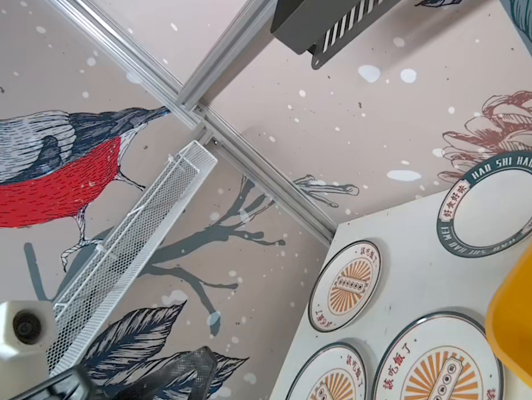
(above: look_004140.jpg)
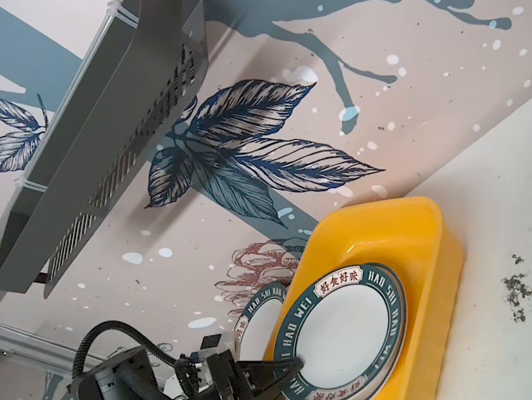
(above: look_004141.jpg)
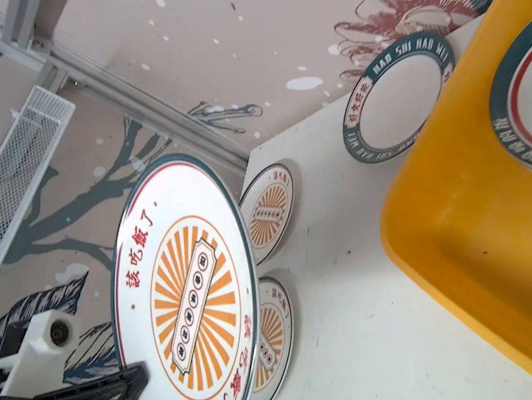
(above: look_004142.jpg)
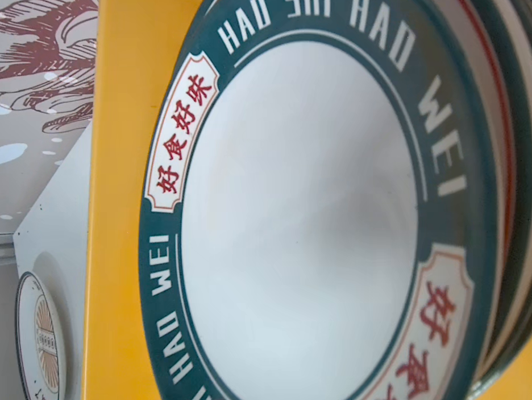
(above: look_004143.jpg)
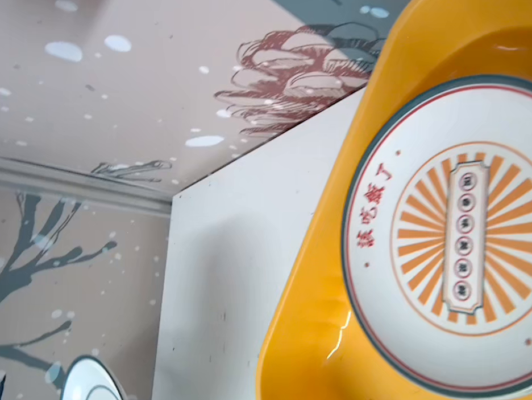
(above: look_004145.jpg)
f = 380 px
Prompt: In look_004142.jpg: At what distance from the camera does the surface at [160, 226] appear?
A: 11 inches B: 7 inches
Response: A

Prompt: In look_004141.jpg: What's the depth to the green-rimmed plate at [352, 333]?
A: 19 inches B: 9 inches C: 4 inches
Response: A

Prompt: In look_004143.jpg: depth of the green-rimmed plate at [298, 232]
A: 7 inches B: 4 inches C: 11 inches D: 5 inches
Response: D

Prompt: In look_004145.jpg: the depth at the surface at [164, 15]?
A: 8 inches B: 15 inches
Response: B

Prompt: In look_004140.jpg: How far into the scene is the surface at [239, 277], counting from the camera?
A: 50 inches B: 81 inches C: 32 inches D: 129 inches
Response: C

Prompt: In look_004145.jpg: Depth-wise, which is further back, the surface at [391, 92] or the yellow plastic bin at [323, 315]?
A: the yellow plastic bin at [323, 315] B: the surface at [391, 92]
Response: A

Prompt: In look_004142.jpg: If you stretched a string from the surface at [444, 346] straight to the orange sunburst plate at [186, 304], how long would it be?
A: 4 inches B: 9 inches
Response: B

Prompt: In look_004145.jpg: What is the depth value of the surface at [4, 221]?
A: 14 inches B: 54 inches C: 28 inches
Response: C

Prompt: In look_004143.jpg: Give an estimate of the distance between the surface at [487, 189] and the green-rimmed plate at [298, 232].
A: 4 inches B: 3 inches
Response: B

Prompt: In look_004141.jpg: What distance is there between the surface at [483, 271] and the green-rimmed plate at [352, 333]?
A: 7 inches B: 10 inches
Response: A

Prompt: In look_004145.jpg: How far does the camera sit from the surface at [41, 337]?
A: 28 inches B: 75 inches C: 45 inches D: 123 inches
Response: A

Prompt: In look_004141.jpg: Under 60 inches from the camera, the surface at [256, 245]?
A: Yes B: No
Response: A

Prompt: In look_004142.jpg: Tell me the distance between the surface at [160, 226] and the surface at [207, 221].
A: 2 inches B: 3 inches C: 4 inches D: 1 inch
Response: B

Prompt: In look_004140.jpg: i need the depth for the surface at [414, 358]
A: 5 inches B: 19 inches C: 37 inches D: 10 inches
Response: B

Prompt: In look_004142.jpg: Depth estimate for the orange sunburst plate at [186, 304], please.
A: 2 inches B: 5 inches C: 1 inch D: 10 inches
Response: D

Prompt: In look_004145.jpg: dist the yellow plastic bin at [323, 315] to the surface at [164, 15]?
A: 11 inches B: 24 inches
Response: A

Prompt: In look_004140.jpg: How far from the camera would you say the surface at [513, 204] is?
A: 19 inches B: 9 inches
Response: A

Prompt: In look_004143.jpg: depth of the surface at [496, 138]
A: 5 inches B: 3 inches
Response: B

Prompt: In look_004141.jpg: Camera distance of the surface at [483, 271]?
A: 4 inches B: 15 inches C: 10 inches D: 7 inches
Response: B

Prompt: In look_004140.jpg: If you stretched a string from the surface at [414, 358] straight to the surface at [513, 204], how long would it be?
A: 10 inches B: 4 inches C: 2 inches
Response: A

